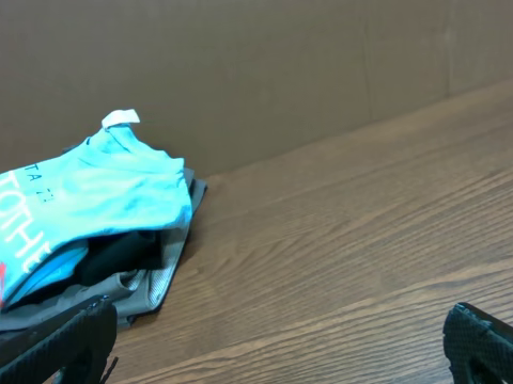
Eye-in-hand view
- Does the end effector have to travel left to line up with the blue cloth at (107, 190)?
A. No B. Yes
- B
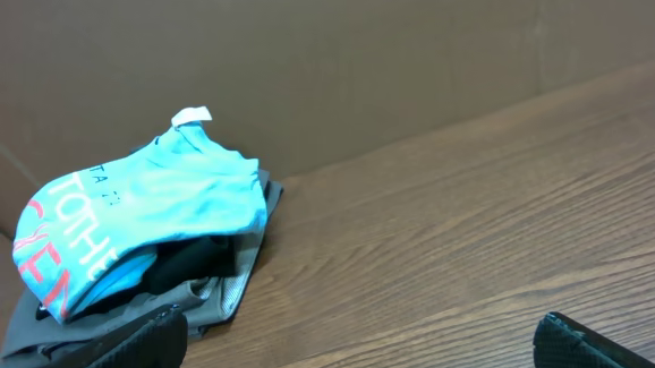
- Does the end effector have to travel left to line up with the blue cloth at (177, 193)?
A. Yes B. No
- A
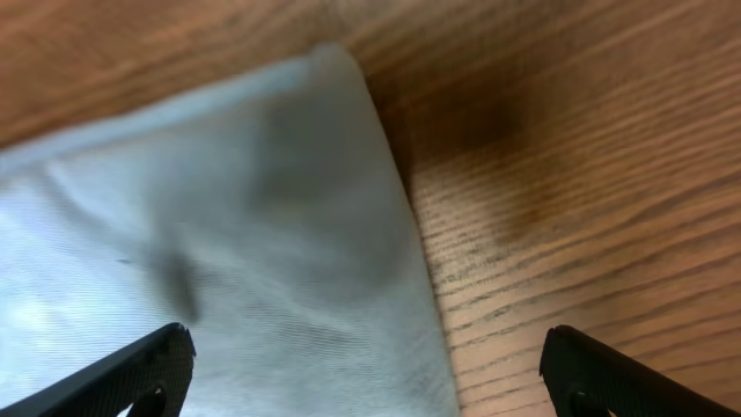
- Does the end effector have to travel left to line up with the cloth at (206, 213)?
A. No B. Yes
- B
